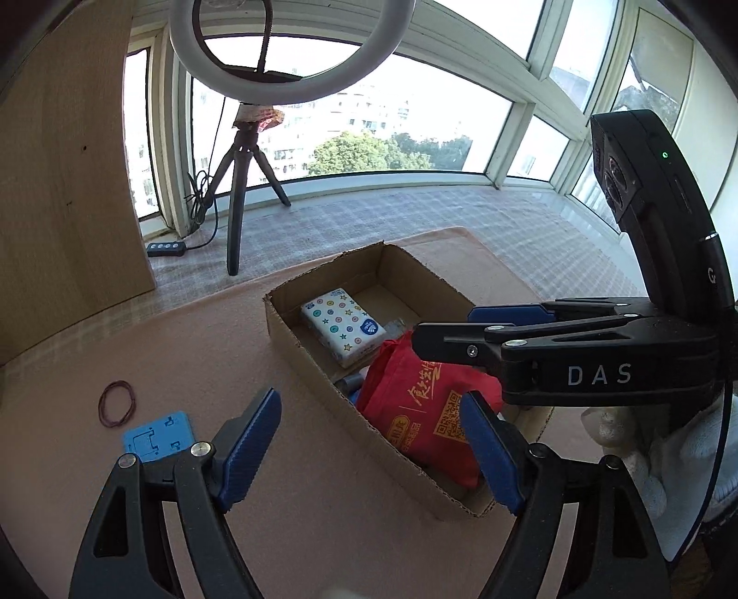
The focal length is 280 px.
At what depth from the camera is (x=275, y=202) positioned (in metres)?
0.46

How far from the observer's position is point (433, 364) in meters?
0.22

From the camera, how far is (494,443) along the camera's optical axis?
7.7cm

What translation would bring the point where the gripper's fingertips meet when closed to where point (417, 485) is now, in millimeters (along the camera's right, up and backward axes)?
(35, -94, -53)

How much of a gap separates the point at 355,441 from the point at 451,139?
74.0 centimetres

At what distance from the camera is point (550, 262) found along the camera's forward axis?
0.56m

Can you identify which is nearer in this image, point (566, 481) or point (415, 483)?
point (566, 481)

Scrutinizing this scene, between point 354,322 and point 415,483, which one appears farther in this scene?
point 354,322

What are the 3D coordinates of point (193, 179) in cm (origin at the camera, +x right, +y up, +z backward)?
(-24.7, 18.9, -30.7)

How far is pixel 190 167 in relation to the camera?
317 mm

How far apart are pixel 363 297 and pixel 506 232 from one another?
17.41 inches

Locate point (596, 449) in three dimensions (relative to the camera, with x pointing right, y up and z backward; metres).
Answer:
(0.308, -0.185, -0.262)

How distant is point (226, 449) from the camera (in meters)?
0.07

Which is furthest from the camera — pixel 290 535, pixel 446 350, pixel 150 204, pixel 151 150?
pixel 150 204

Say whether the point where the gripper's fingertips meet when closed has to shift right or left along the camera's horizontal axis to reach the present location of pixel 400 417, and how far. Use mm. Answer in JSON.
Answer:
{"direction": "right", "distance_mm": 23}

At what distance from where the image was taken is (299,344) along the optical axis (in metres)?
0.21

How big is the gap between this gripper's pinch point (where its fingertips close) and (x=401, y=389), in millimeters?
89

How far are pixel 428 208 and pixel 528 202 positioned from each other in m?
0.52

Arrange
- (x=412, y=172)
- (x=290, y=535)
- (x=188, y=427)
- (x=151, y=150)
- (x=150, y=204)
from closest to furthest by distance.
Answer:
(x=290, y=535), (x=188, y=427), (x=151, y=150), (x=150, y=204), (x=412, y=172)

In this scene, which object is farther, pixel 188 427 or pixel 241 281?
pixel 241 281

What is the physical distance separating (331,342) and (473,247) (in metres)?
0.36

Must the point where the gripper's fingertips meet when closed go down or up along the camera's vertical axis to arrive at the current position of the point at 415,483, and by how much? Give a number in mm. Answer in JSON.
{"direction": "down", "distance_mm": 91}

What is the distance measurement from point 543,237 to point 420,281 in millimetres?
552

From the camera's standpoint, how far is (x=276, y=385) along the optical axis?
0.834ft

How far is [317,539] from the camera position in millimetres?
171

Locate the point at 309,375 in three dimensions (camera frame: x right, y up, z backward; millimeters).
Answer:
(-52, -52, -234)

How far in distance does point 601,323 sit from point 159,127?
468mm
